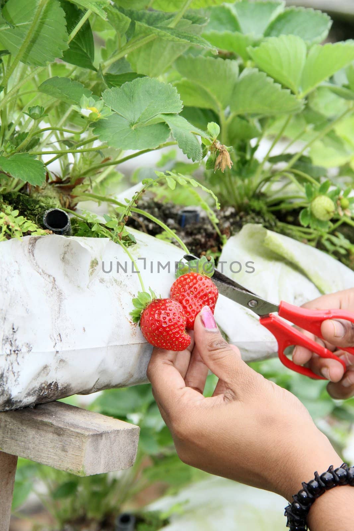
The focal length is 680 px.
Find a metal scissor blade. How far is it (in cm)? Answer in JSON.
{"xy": [239, 292], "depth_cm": 39.7}
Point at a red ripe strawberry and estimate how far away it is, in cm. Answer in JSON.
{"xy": [194, 292], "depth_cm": 36.2}
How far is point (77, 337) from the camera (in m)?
0.34
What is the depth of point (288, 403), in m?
0.34
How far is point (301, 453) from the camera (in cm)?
32.7
